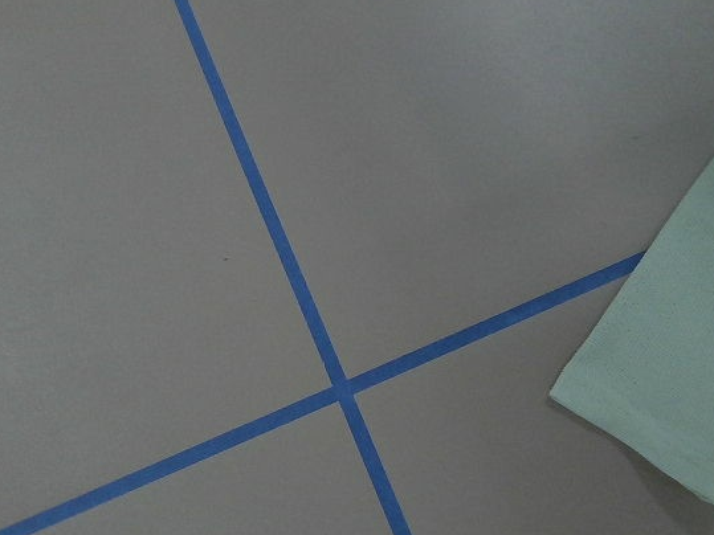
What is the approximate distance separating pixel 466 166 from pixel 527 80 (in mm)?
82

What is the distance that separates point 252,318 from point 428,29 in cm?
25.1

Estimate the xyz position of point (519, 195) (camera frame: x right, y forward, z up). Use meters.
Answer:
(0.112, 0.424, 0.049)

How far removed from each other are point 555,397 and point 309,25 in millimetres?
320

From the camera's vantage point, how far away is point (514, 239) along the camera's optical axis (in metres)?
0.415

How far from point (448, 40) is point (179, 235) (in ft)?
0.796

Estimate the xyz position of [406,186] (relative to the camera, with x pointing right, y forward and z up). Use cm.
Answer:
(3.4, 42.9, 5.7)

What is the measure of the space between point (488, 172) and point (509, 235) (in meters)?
0.047

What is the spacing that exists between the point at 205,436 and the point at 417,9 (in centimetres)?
34.3

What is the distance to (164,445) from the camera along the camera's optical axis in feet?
1.267

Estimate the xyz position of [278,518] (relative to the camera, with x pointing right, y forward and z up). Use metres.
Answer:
(-0.047, 0.372, -0.152)

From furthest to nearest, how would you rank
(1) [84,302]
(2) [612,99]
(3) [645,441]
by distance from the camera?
(2) [612,99] → (1) [84,302] → (3) [645,441]

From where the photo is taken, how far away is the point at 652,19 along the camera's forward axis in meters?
0.459

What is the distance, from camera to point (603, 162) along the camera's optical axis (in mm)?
428

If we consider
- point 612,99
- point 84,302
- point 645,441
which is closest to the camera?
point 645,441

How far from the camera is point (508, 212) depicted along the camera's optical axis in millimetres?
421

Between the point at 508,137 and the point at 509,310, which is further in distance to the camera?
the point at 508,137

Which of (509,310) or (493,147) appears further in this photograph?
(493,147)

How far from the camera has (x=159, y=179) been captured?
0.438 metres

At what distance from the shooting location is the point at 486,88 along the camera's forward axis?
0.448 m

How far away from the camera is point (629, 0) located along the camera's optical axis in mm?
464

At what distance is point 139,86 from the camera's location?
1.508 feet
